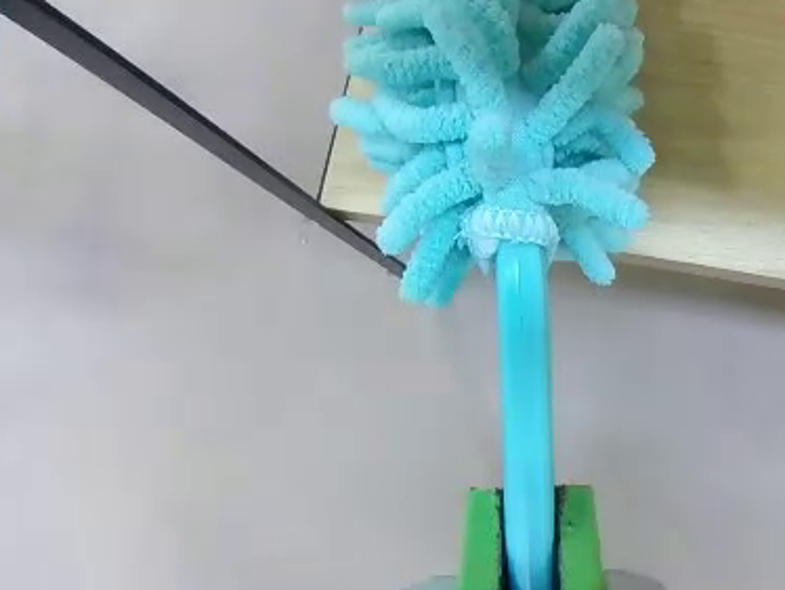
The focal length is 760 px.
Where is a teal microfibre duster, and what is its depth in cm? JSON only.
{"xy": [498, 47], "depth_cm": 13.2}
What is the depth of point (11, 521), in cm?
42.9
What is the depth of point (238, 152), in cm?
18.2
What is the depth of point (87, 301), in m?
0.437
